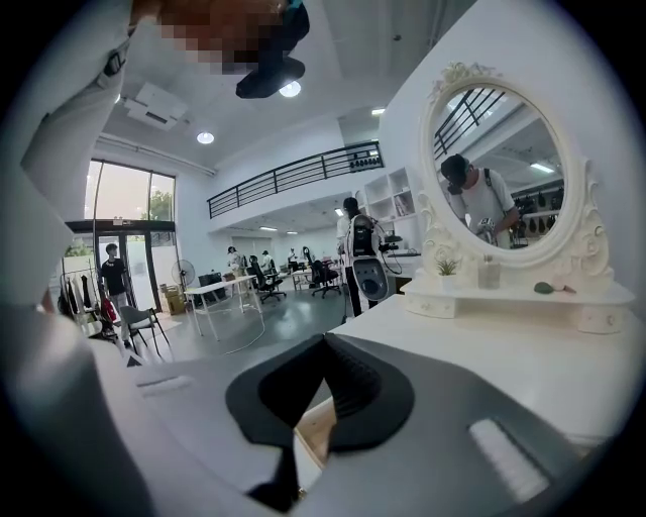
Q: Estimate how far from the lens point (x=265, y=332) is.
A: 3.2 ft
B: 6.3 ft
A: B: 6.3 ft
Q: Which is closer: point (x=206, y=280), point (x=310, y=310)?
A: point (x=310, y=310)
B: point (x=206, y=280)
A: A: point (x=310, y=310)
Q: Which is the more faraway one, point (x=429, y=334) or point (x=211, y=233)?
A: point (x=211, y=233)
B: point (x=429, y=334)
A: A: point (x=211, y=233)
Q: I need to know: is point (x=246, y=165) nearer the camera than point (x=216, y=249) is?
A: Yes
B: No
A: A: Yes
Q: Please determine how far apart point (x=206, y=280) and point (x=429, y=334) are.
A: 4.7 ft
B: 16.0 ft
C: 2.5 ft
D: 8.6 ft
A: B: 16.0 ft
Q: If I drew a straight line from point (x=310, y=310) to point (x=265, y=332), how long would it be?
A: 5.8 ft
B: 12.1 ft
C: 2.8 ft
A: C: 2.8 ft
